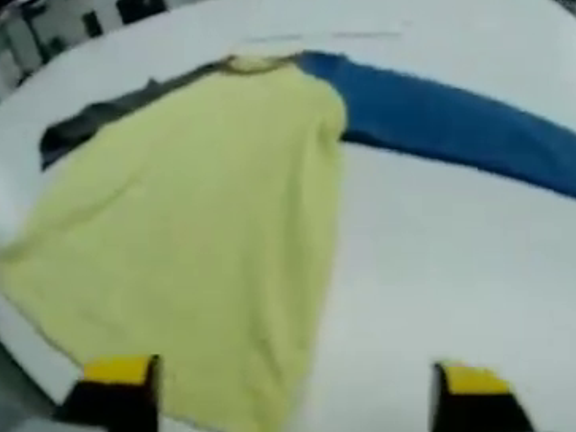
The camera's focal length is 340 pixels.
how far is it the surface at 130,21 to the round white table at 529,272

About 3.062 meters apart.

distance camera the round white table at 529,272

I'd estimate 0.161 meters.

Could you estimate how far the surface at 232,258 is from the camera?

0.217 meters.

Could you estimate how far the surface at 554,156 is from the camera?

It's 0.214 meters away.

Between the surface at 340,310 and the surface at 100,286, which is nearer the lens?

The surface at 340,310 is closer.

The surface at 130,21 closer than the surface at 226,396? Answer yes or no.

No.

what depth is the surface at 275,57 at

Depth: 0.436 meters.

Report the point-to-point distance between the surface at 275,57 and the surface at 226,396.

The distance is about 0.426 meters.

